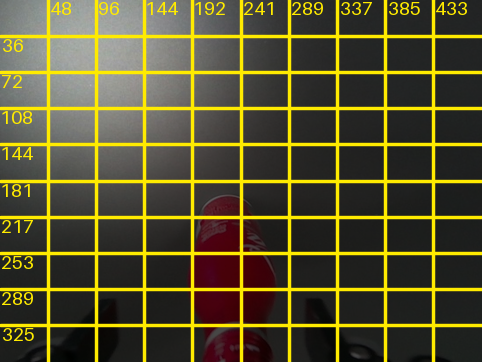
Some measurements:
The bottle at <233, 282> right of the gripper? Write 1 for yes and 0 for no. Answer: 1
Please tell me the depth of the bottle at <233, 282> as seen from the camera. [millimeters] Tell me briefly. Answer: I'd estimate 170 mm.
